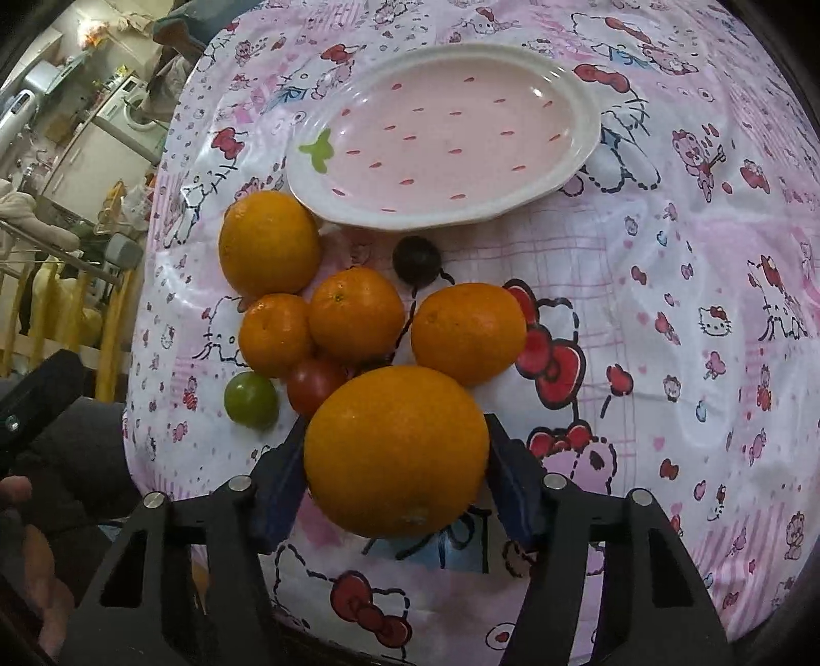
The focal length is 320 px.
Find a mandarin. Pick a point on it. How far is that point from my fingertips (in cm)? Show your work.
Where the fingertips would meet: pixel (399, 428), depth ≈ 12.9 cm
Mandarin: pixel (469, 332), depth ≈ 10.9 cm
Forward = object depth - fingertip depth = 10.9 - 12.9 = -2.0 cm
Right of the fingertips ≈ 2.4 cm
Down from the fingertips ≈ -4.0 cm
Distance = √(forward² + right² + down²) = √((-2.0)² + 2.4² + (-4.0)²) = 5.1 cm
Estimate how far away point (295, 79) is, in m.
0.24
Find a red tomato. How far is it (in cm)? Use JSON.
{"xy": [314, 384], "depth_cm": 13.3}
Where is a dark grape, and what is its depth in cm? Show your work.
Pixel: (416, 258)
Edge pixels: (398, 278), (434, 244)
Apparent span = √((434 - 398)² + (278 - 244)²) = 50 px
Actual span ≈ 2.4 cm
Distance from the camera = focal length × actual span / apparent span = 320 × 2.4 / 50 = 15.4 cm
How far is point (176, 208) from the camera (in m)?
0.23
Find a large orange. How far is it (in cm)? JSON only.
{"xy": [269, 245], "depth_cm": 14.1}
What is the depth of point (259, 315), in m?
0.14
